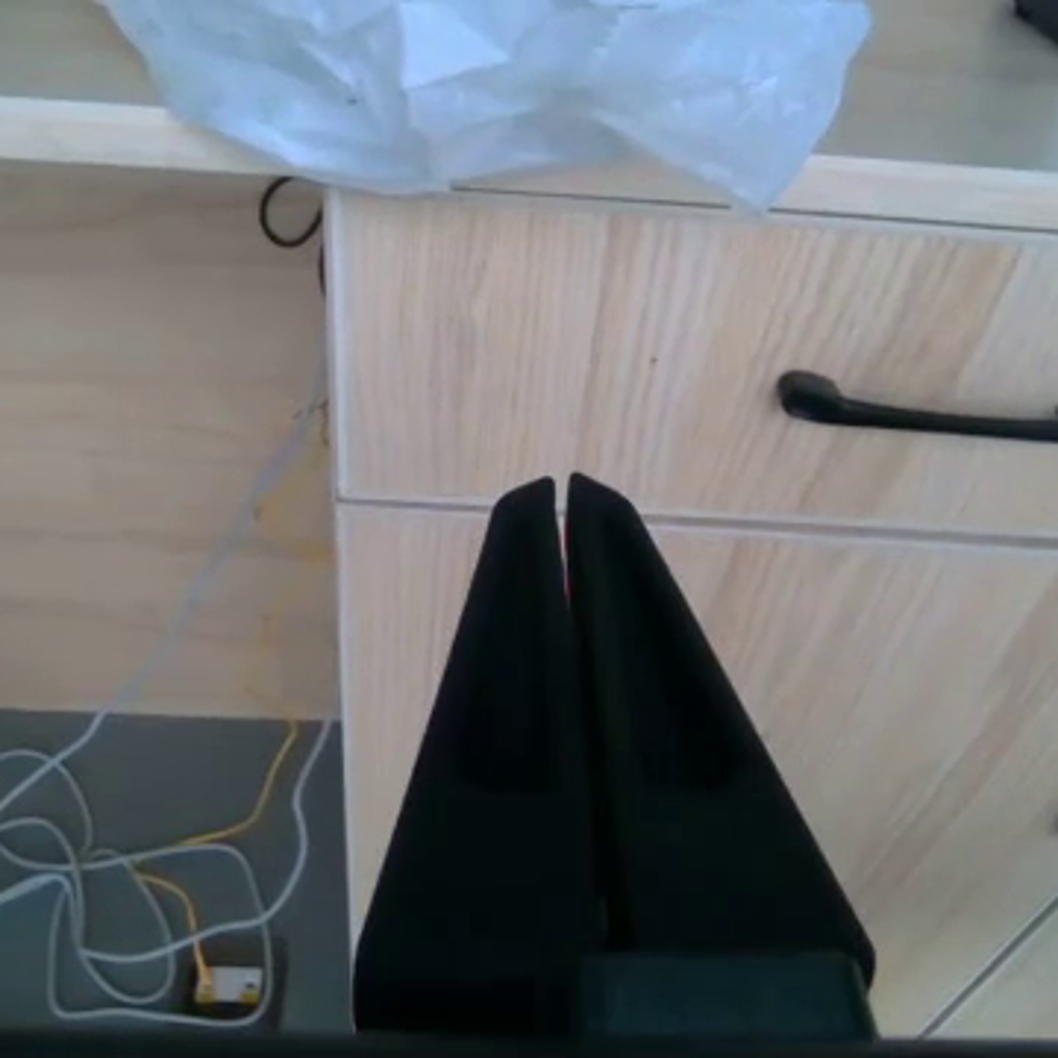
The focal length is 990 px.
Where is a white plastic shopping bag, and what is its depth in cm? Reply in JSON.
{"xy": [495, 72], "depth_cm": 20.2}
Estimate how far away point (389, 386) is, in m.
0.352
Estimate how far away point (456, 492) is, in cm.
38.3
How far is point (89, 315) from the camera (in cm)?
85.8
